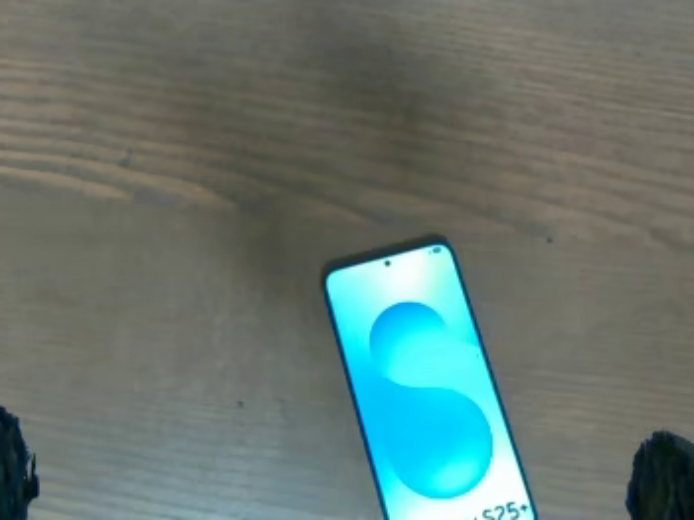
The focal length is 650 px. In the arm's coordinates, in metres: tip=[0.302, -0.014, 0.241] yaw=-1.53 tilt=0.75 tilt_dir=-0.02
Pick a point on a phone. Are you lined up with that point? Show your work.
Phone: pixel (453, 491)
Where the gripper would land, going straight down: (298, 444)
Error right in the image ≈ 0.079 m
Error up in the image ≈ -0.022 m
Image right, in the arm's axes = (cos(yaw), sin(yaw)) = (cos(-1.53), sin(-1.53)) = (0.041, -0.999)
Image up, in the arm's axes = (-sin(yaw), cos(yaw)) = (0.999, 0.041)
Move = error right × image right + error up × image up = 0.079 × (0.041, -0.999) + (-0.022) × (0.999, 0.041) = (-0.019, -0.080) m
Target = tip + move = (0.302, -0.014) + (-0.019, -0.080) = (0.283, -0.094) m
Distance to move = √((-0.019)² + (-0.080)²) = 0.082 m
Lined up (within 0.02 m)? 0.082 ≥ 0.02, so no
